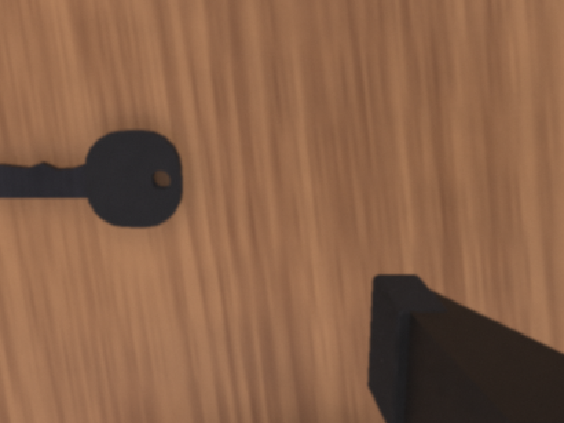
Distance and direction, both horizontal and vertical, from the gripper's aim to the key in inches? 0.1 inches right / 0.7 inches up
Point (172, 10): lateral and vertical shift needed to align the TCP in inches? 0.7 inches right / 2.1 inches up
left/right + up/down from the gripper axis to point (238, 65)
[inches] 1.2 inches right / 1.7 inches up
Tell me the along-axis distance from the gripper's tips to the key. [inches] 1.5 inches
